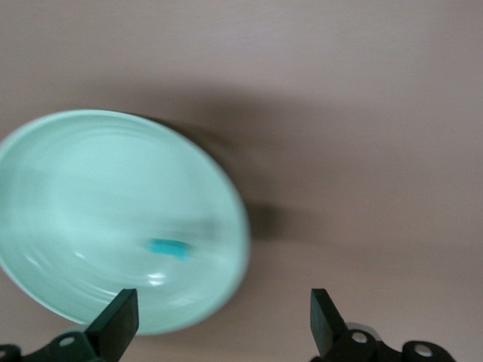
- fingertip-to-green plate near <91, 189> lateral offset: 0.109 m left.
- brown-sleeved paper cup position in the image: Brown-sleeved paper cup not found.
